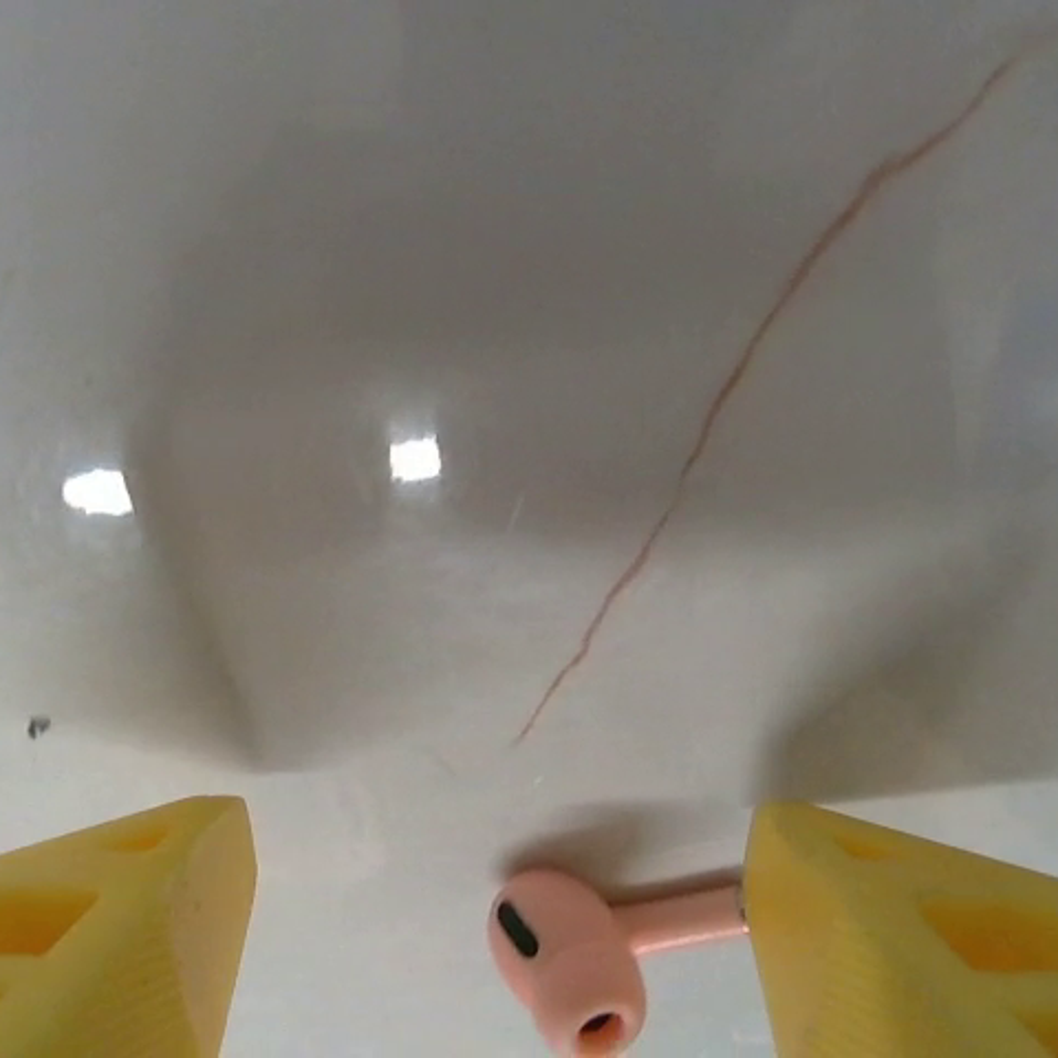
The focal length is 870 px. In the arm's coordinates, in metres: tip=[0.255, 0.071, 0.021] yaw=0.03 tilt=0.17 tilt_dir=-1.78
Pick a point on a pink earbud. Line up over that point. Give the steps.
Pink earbud: pixel (567, 948)
Where the gripper would land: (501, 793)
Offset right in the picture ≈ 0.008 m
Offset up in the picture ≈ -0.012 m
Picture right, in the arm's axes = (cos(yaw), sin(yaw)) = (cos(0.03), sin(0.03)) = (1.000, 0.030)
Picture up, in the arm's axes = (-sin(yaw), cos(yaw)) = (-0.030, 1.000)
Move = offset right × picture right + offset up × picture up = 0.008 × (1.000, 0.030) + (-0.012) × (-0.030, 1.000) = (0.008, -0.012) m
Goal = tip + move = (0.255, 0.071) + (0.008, -0.012) = (0.263, 0.059) m
Length of the move = √(0.008² + (-0.012)²) = 0.014 m
Lined up before moving (within 0.02 m)? 0.014 < 0.02, so yes
